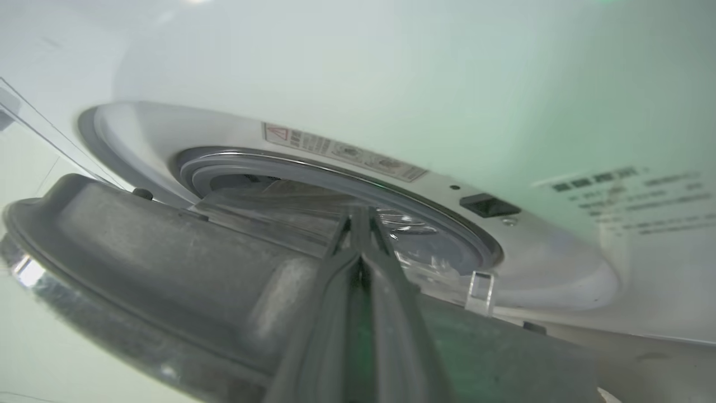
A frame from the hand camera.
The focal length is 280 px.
- So how far away from us is the point at (637, 385) in this picture (m)? Digits only.
= 0.380
